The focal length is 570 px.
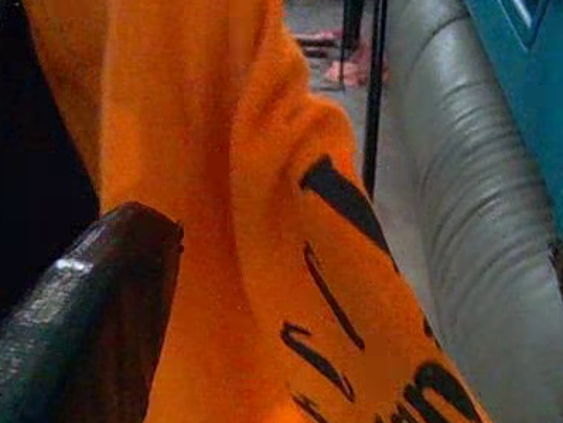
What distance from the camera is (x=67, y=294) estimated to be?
6.9 cm

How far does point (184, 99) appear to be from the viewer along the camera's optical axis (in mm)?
116

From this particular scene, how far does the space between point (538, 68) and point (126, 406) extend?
465 mm

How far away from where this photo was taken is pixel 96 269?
73 millimetres

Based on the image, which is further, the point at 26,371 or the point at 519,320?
the point at 519,320

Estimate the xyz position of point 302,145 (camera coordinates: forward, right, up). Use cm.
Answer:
(11.2, 0.4, 1.3)

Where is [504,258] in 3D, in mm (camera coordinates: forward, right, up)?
(461, 184, -39)

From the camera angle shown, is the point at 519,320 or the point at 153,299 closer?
the point at 153,299

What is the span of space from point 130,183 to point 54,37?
48 millimetres

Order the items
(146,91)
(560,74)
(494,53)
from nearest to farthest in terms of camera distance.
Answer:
1. (146,91)
2. (560,74)
3. (494,53)

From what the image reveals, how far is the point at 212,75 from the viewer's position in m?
0.117

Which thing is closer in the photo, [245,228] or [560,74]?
[245,228]

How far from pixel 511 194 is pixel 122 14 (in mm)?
433

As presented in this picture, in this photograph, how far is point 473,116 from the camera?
1.805ft

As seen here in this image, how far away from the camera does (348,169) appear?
110 mm

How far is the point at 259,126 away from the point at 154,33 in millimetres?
26

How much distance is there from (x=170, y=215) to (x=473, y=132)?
48.1 cm

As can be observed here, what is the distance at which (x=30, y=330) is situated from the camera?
0.065m

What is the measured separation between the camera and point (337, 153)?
0.111m

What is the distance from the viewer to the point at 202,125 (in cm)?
11.7

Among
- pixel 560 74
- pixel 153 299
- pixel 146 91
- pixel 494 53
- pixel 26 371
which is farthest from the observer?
pixel 494 53

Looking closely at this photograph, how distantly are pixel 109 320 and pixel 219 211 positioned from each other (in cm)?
5.4

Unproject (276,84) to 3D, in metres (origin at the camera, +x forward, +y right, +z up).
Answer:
(0.113, -0.001, 0.025)
